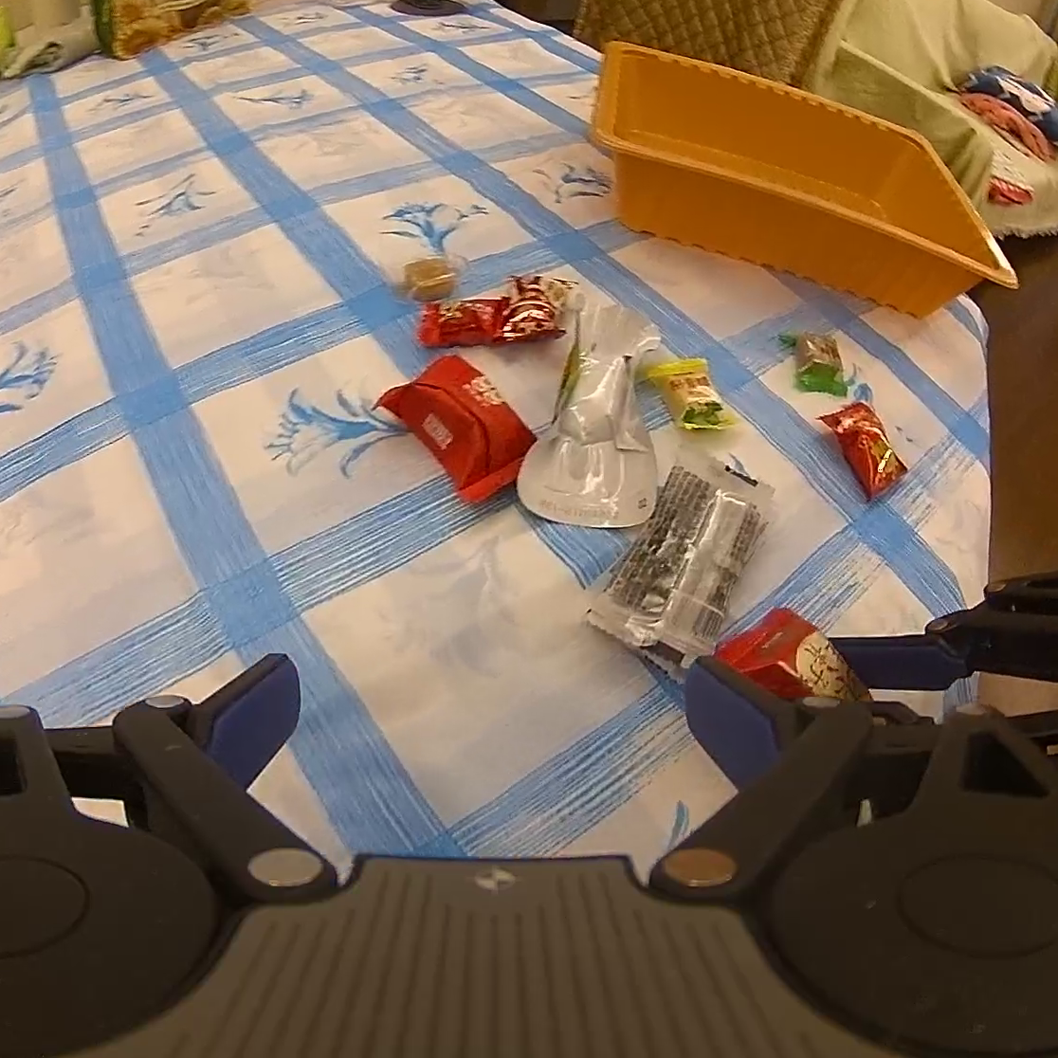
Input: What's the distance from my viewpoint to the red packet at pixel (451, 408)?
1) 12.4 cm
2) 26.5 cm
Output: 2
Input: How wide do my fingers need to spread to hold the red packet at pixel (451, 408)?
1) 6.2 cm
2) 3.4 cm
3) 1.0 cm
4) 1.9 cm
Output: 2
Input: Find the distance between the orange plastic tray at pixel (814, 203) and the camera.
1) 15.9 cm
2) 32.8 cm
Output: 2
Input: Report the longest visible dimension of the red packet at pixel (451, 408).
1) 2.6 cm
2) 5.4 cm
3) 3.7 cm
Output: 2
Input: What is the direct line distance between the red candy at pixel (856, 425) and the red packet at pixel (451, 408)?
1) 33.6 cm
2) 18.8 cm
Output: 2
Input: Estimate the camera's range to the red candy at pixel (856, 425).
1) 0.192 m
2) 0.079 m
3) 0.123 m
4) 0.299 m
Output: 4
